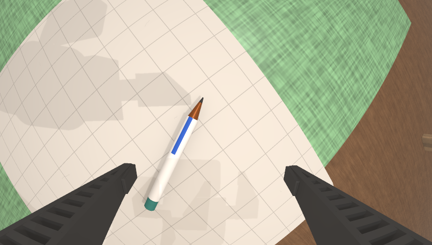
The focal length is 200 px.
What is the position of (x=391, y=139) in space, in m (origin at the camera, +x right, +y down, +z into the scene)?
(1.285, 0.125, 1.096)

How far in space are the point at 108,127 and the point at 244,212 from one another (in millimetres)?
186

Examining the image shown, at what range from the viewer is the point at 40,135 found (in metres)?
0.190

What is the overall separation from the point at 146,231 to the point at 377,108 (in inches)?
57.29

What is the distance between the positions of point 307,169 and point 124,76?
0.799ft

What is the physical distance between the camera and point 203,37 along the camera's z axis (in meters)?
0.212

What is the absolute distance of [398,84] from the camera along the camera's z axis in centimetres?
108.9

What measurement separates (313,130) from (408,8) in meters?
2.247

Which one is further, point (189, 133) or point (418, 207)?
point (418, 207)

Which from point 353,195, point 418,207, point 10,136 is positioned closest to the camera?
point 10,136

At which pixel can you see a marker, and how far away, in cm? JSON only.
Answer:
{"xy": [173, 157], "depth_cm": 20.1}

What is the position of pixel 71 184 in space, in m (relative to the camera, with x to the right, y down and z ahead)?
(-0.176, 0.076, 0.199)

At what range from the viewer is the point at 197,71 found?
0.698 ft

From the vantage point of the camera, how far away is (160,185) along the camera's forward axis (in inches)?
7.89

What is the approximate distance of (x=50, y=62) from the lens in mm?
188

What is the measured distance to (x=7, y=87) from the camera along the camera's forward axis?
6.98 inches

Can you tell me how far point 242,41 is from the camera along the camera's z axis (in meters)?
0.218

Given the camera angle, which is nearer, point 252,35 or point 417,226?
point 252,35
